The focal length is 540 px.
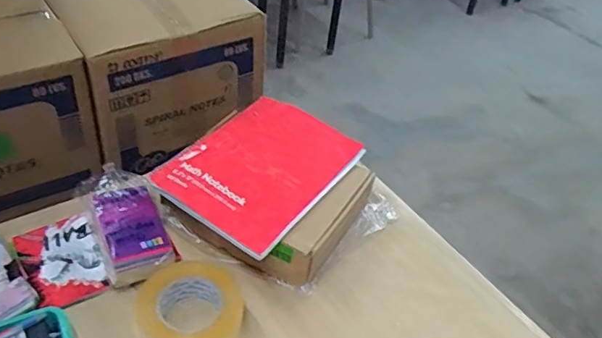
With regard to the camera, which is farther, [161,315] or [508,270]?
[508,270]

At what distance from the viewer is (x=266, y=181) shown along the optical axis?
0.842m

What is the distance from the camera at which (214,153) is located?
877 mm

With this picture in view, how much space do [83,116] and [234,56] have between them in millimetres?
312

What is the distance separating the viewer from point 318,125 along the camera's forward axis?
0.942 metres

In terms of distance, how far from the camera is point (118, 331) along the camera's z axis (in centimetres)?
71.1

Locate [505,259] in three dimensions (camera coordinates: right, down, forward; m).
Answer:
(0.897, 0.398, 2.439)

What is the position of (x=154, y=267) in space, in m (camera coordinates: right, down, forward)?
(-0.205, 0.138, 0.755)

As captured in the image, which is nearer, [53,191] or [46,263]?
[46,263]

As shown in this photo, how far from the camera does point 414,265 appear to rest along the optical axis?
85.8cm

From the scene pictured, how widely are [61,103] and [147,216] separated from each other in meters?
0.277

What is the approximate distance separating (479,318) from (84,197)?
652mm

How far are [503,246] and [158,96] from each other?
1954 millimetres

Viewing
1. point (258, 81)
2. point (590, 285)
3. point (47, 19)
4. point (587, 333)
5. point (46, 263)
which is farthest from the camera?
point (590, 285)

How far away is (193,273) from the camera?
739 millimetres

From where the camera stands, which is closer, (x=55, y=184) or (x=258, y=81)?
(x=55, y=184)

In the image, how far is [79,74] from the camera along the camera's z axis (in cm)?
88.5

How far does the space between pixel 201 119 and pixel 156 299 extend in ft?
1.637

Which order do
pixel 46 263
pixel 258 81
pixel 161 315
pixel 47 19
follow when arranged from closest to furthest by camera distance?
pixel 161 315
pixel 46 263
pixel 47 19
pixel 258 81

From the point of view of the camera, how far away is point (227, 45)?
1.048 m

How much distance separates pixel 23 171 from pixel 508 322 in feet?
2.756

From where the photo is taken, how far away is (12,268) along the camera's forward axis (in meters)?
0.741

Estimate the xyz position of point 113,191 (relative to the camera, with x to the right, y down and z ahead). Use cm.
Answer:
(-28.6, 3.4, 81.8)
